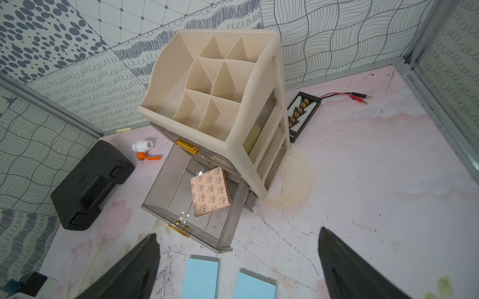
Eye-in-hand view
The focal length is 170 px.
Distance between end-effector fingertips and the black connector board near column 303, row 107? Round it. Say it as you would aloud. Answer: Forty-five centimetres
